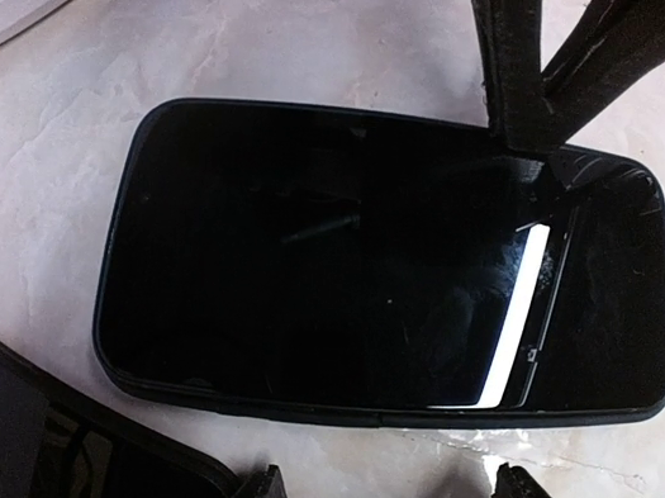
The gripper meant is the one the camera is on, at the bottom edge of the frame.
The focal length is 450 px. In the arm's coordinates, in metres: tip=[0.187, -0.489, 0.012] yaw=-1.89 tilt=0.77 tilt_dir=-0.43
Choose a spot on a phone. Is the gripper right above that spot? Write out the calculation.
Phone: pixel (356, 256)
Going straight down, the gripper lands at: (385, 486)
Gap right in the image ≈ -0.007 m
Gap up in the image ≈ 0.055 m
Image right, in the arm's axes = (cos(yaw), sin(yaw)) = (cos(-1.89), sin(-1.89)) = (-0.314, -0.949)
Image up, in the arm's axes = (-sin(yaw), cos(yaw)) = (0.949, -0.314)
Move = gap right * image right + gap up * image up = -0.007 * (-0.314, -0.949) + 0.055 * (0.949, -0.314) = (0.054, -0.011) m
Target = tip + move = (0.187, -0.489) + (0.054, -0.011) = (0.241, -0.500) m
Length of the move = sqrt(0.054^2 + (-0.011)^2) = 0.055 m
Lined up (within 0.02 m)? 0.055 >= 0.02, so no
